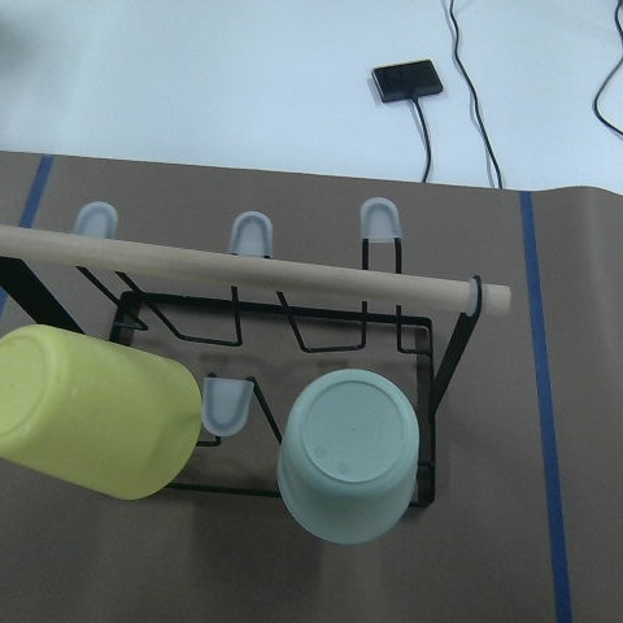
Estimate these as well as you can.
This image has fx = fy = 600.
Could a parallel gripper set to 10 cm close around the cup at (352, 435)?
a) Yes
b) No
a
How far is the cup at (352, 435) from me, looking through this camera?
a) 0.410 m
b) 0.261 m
b
